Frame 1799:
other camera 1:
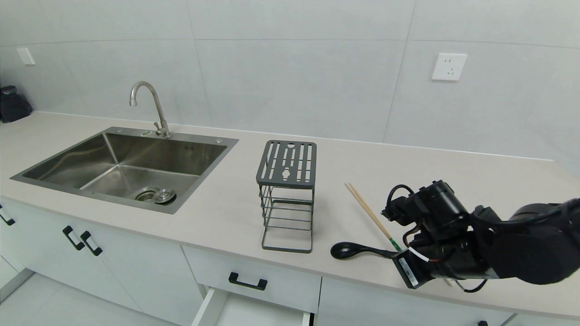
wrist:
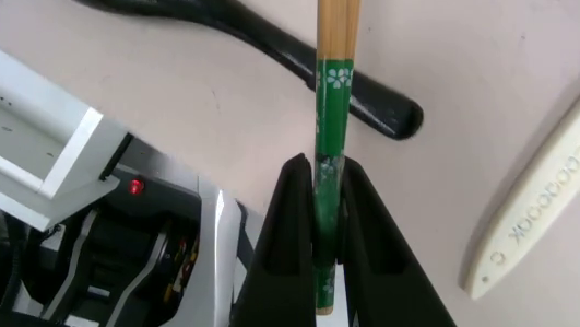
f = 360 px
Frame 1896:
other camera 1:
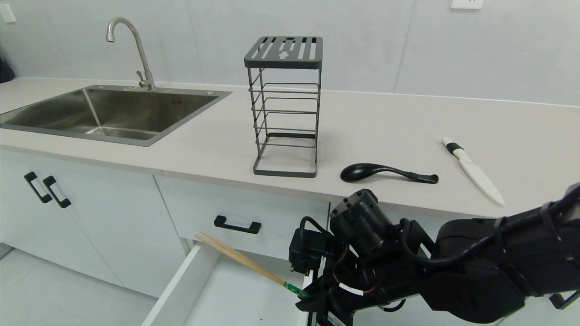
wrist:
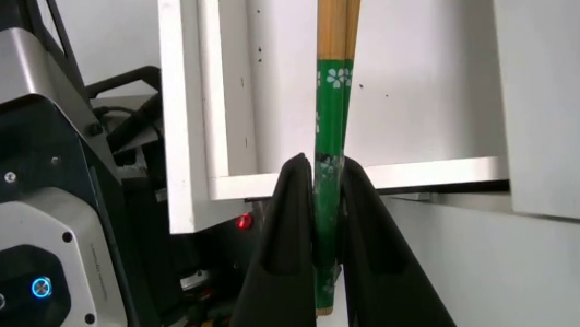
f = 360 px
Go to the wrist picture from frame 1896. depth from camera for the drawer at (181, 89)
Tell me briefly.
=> The camera is 26.9 centimetres from the drawer at (181, 89).
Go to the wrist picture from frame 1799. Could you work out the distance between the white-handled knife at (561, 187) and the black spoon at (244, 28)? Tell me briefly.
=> Close to 14.6 centimetres.
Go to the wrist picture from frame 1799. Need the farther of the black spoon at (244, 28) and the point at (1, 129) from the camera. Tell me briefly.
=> The point at (1, 129), by depth.
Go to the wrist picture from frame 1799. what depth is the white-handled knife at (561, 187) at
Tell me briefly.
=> It's roughly 14.9 centimetres from the lens.
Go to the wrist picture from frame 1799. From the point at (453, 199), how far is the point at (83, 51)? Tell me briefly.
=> My estimate is 16.5 centimetres.
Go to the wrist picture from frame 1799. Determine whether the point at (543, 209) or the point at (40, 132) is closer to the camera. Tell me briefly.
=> The point at (543, 209), by the look of it.
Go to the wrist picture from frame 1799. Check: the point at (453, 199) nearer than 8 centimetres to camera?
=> no
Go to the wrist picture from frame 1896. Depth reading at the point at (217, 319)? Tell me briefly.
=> Somewhere near 57.7 centimetres.
